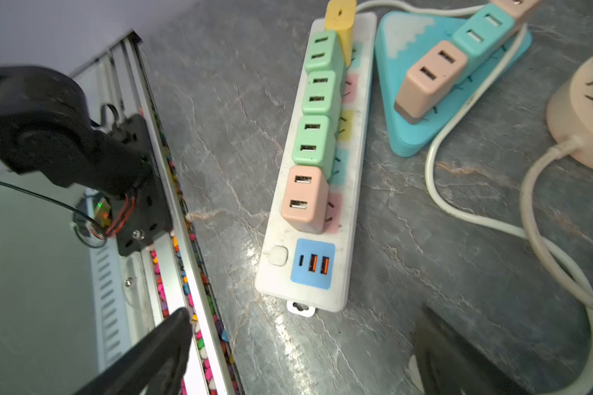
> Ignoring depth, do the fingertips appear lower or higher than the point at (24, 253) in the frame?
lower
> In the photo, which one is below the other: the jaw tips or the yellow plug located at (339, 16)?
the jaw tips
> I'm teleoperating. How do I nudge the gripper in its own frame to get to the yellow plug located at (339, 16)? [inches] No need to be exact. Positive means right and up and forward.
1, 5, 8
